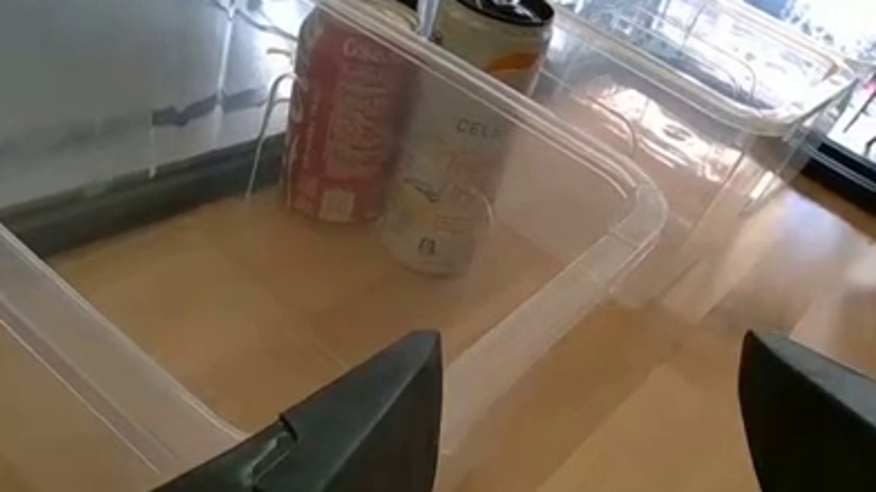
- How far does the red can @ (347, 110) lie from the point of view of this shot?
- 0.367 m
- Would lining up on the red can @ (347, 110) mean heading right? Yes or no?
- no
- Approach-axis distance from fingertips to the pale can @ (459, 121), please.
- 0.218 m
